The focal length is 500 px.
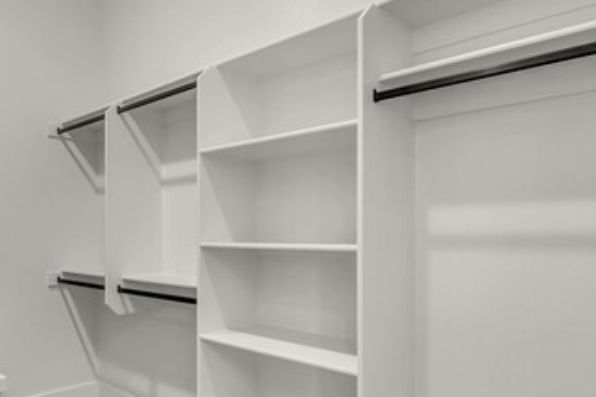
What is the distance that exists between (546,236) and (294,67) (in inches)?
46.4

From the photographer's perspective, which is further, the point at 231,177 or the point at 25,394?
the point at 25,394

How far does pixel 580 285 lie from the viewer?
1.61 metres

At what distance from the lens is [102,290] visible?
2.78 m

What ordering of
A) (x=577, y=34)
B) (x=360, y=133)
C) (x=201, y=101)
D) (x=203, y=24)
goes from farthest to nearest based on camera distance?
(x=203, y=24) → (x=201, y=101) → (x=360, y=133) → (x=577, y=34)

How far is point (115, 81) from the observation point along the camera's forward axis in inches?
127

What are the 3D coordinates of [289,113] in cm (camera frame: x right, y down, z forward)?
(-6, -37, 226)

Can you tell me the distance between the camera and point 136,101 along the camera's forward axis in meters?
2.49

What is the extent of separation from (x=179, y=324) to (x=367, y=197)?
1.52 m

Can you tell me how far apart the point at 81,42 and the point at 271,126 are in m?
1.80

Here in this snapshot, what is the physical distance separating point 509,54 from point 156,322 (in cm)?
219

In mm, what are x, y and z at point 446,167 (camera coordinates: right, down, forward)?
(494, -100, 1860)

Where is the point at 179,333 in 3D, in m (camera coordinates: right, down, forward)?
(-0.67, 0.76, 2.69)

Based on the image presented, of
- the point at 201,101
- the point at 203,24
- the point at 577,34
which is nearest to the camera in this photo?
the point at 577,34

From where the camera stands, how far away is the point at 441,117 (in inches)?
73.8

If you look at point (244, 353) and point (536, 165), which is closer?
point (536, 165)

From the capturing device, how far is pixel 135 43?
10.1 feet

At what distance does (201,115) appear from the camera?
83.0 inches

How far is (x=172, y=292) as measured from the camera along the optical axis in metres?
2.27

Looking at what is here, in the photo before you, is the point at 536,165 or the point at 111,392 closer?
the point at 536,165

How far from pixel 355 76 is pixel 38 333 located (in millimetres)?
2438

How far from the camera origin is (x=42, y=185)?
3.01 meters

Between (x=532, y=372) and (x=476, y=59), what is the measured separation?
985 millimetres
